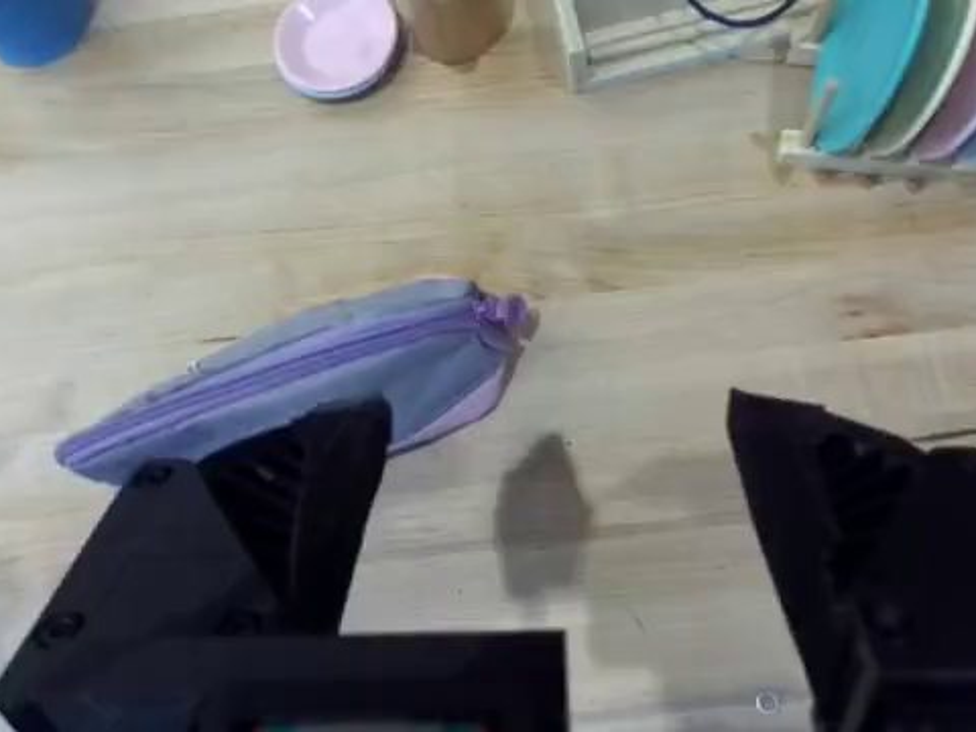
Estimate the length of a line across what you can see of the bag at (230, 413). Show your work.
Physical span ≈ 24.0 cm
Edge pixels: (56, 459), (532, 334)
Span in the image = √((532 − 56)² + (459 − 334)²) = 492 px
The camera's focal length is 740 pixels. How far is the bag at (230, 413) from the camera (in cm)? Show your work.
Distance = focal length × physical span ÷ span in the image = 740 × 24.0 ÷ 492 = 36.1 cm
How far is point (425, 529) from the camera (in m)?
0.40
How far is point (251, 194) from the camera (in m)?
0.46
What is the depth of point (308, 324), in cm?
34.7
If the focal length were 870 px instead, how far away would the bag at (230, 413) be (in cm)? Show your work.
Distance = focal length × physical span ÷ span in the image = 870 × 24.0 ÷ 492 = 42.4 cm
